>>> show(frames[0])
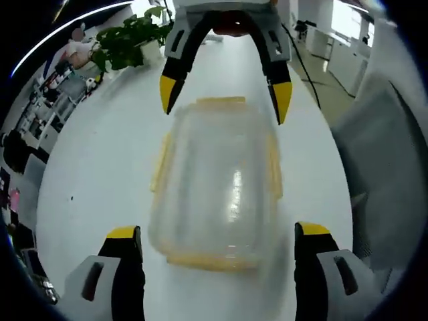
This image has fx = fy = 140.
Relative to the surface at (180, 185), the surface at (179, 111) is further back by 7.2 cm.
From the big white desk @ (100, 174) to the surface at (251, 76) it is 42.4 cm.
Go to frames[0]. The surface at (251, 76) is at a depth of 31.0 cm.
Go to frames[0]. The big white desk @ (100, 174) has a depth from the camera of 22.7 cm.
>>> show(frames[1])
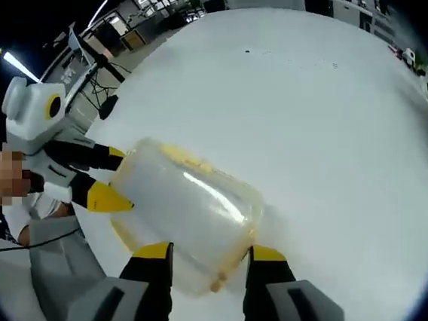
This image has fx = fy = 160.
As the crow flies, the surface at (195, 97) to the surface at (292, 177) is 22.8 cm.
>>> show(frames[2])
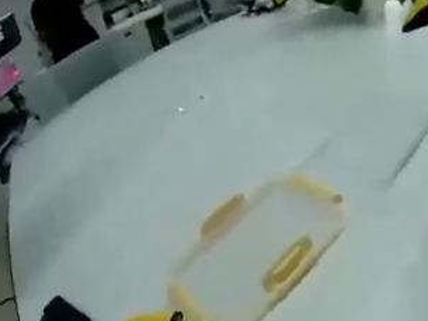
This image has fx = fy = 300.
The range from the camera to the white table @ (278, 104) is 49.4 cm.
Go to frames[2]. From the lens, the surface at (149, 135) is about 56.7 cm away.
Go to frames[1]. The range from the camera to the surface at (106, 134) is 38.6 cm.
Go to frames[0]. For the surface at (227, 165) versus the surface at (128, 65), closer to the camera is the surface at (227, 165).
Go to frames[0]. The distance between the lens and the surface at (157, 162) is 22.2 cm.
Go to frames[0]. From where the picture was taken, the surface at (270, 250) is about 14.4 cm away.
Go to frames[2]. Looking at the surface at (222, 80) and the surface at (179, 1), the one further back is the surface at (179, 1).
